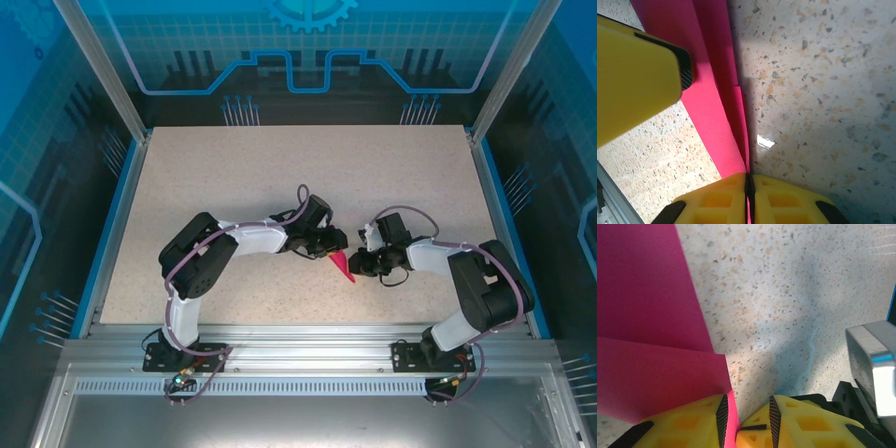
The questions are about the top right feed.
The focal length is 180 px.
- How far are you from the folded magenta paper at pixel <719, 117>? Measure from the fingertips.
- It measures 1.4 inches.
